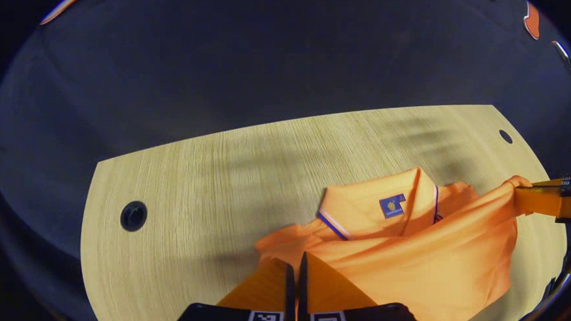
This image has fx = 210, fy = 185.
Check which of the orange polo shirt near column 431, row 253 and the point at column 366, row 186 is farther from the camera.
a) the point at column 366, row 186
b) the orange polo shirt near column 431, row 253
a
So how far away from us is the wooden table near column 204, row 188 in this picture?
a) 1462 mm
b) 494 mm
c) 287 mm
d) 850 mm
c
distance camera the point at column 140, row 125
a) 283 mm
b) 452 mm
a
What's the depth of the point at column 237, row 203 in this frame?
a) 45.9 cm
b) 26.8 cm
b
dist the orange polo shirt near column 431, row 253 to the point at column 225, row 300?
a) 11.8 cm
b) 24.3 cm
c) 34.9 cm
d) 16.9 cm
b
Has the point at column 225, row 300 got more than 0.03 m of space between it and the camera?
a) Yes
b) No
a
